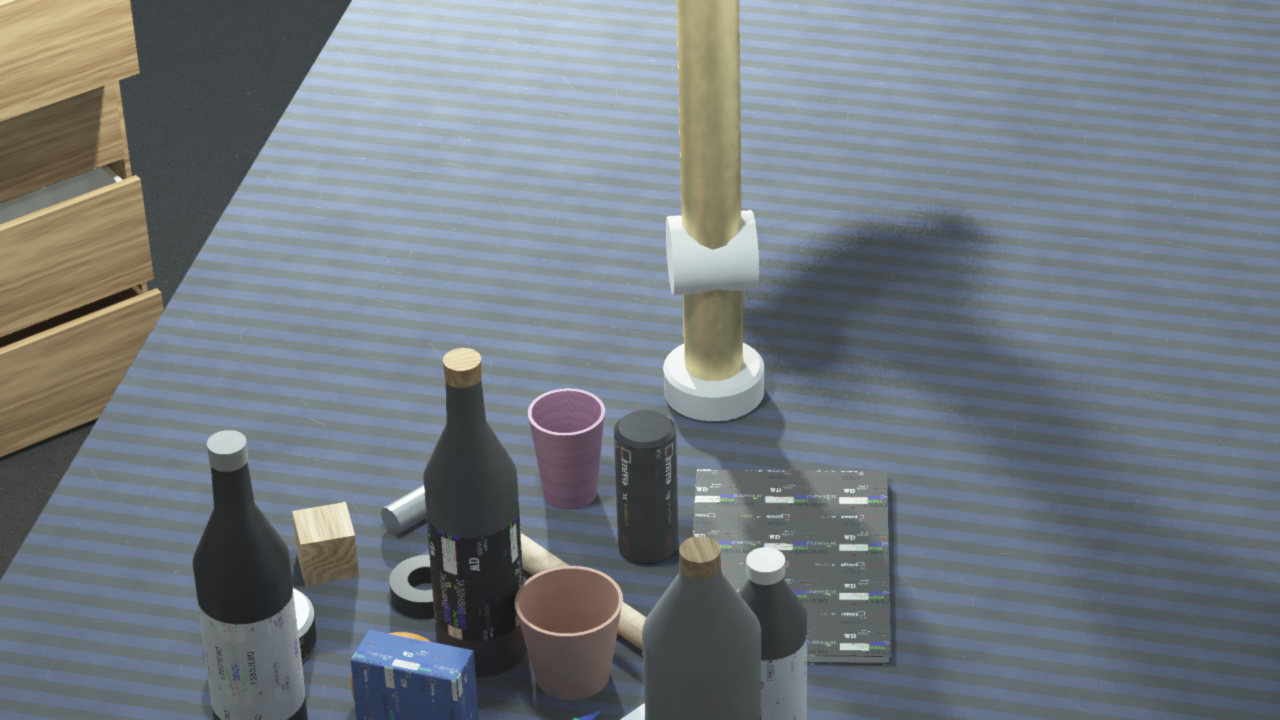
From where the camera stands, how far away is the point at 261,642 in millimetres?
2624

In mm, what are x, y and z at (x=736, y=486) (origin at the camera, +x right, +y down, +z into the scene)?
(86, 112, 2959)

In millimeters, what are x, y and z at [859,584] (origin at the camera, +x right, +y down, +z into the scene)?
(188, 192, 2846)

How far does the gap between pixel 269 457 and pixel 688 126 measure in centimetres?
49.6

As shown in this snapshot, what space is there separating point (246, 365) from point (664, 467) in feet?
1.67

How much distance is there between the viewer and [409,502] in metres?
2.93

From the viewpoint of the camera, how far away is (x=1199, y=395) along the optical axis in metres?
3.07

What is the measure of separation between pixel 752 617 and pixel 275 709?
1.444ft

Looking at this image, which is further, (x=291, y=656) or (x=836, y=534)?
(x=836, y=534)

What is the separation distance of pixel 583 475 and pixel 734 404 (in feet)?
0.61

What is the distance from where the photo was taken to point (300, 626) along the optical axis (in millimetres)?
2782

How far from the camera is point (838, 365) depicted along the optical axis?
3118 millimetres

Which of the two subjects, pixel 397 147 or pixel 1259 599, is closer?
pixel 1259 599

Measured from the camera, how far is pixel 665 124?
3.47 meters

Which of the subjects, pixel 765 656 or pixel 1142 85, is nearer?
pixel 765 656

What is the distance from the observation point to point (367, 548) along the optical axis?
2.92m

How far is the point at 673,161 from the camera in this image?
3409mm
